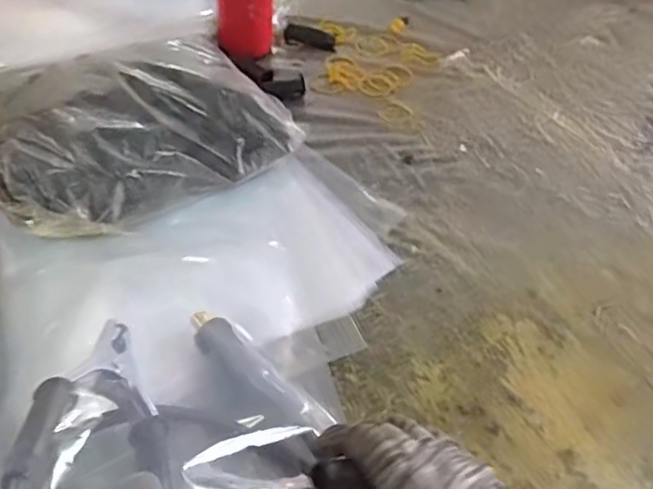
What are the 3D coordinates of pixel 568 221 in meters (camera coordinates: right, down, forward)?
(0.224, -0.021, 0.560)

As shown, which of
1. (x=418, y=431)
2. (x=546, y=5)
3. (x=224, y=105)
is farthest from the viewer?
(x=546, y=5)

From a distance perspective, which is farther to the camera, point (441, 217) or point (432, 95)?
point (432, 95)

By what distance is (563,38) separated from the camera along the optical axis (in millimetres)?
787

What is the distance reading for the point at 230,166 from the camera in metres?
0.521

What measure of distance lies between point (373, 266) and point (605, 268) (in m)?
0.206

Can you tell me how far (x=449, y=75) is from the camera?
0.692 meters

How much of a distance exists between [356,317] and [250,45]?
1.237 ft

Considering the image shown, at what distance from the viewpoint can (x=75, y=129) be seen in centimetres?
47.9

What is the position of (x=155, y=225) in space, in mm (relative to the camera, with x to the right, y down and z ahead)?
(-146, -16, 484)

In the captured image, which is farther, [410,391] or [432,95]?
[432,95]

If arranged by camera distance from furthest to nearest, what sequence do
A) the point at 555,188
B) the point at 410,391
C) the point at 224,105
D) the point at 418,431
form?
the point at 555,188 > the point at 224,105 > the point at 410,391 > the point at 418,431

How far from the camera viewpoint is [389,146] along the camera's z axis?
60.6cm

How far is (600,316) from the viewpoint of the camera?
1.602ft

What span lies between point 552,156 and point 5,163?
520 millimetres

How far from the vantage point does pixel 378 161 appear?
590mm

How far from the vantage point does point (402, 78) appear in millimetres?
687

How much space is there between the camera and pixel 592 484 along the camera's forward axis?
39.4 cm

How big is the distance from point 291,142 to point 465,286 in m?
0.205

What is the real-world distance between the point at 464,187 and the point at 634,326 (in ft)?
0.617

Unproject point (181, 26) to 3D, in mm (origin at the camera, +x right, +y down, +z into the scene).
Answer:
(-169, -253, 669)

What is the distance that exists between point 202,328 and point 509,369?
23.2 cm

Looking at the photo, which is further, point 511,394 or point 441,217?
point 441,217
